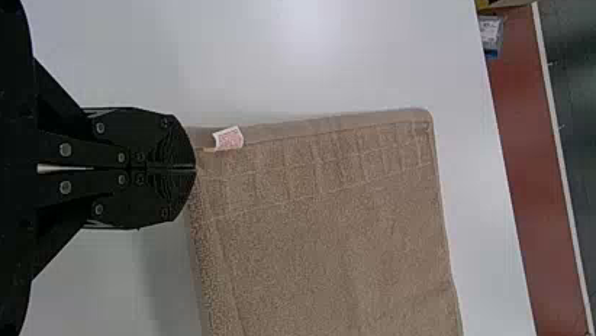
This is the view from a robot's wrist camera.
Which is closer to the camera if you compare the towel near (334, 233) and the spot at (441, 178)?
The towel near (334, 233)

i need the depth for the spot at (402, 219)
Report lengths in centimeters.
36.4 cm

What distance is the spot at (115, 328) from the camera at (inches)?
9.0 in

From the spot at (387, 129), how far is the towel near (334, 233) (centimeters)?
13.6 cm

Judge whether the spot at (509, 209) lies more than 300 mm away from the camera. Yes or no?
Yes

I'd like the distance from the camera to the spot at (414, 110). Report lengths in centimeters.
38.6 cm

